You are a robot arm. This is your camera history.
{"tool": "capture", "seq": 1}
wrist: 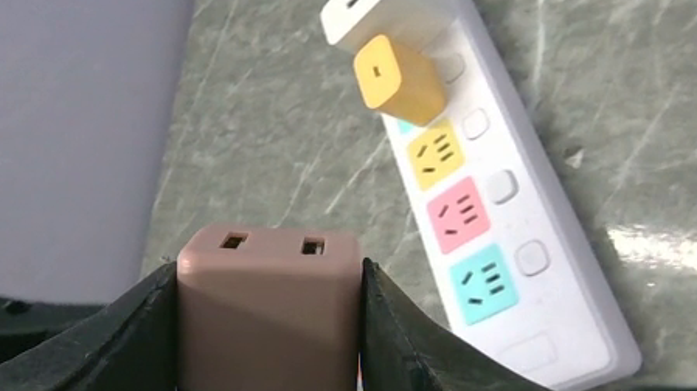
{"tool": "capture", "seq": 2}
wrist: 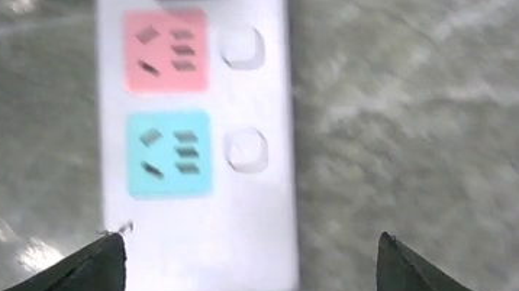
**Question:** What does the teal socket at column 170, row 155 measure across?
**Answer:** Looks like 1.3 inches.

